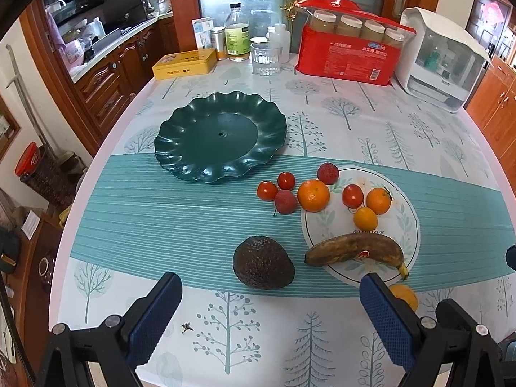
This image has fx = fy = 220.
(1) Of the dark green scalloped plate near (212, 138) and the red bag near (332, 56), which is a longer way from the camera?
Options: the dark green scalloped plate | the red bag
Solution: the red bag
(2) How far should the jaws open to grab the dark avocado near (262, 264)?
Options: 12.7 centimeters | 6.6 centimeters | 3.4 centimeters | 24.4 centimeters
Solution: 6.6 centimeters
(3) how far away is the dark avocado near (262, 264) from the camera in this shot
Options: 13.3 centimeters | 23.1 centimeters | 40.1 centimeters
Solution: 23.1 centimeters
